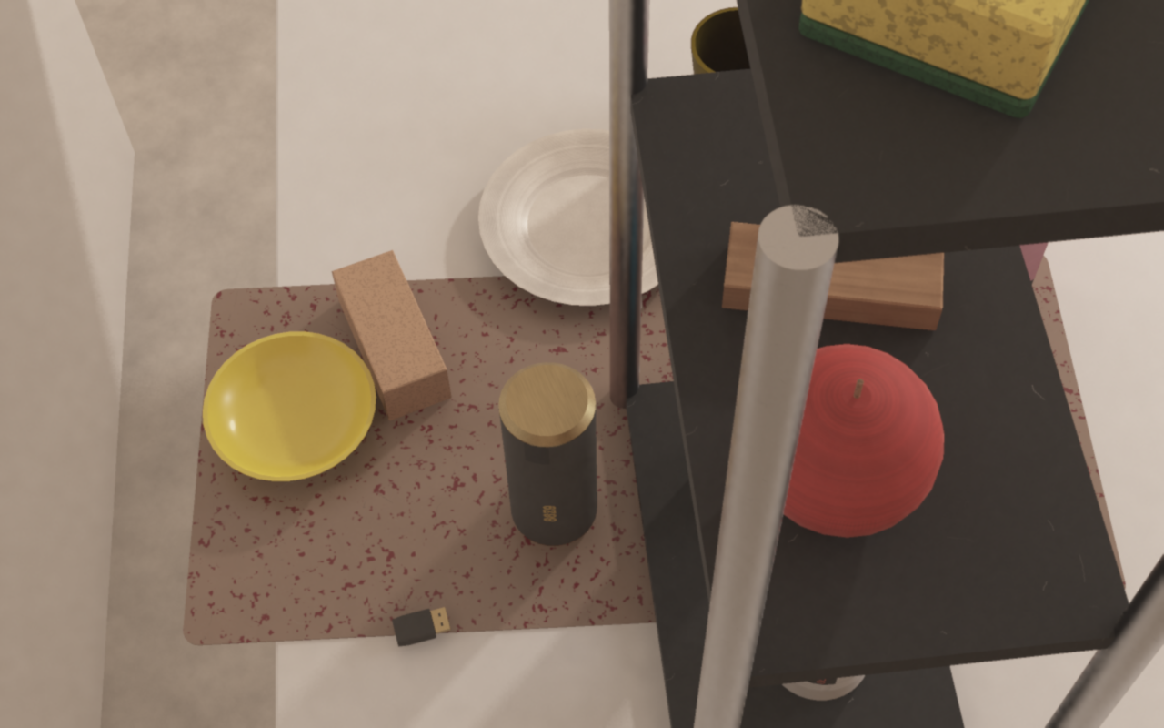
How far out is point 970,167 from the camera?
0.389 metres

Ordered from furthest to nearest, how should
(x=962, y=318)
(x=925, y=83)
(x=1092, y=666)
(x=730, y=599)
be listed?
(x=962, y=318) > (x=1092, y=666) > (x=730, y=599) > (x=925, y=83)

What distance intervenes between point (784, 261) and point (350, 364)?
68.8 cm

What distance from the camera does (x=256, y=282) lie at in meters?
1.846

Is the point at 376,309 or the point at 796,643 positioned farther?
the point at 376,309

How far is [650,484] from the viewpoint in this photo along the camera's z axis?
0.993 m

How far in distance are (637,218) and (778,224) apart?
0.488 m

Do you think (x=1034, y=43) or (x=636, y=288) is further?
(x=636, y=288)

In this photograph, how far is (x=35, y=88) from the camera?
1.551m

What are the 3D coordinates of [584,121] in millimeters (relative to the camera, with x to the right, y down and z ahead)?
(2, -173, 1161)

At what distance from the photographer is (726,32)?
111.0cm

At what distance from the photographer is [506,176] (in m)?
1.118

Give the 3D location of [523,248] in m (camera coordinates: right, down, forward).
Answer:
(-0.039, -0.077, 1.091)

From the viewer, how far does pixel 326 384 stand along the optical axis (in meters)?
1.042

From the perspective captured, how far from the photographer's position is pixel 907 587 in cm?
64.4

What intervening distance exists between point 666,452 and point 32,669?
67.5 cm

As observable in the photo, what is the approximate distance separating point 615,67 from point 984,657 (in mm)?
319
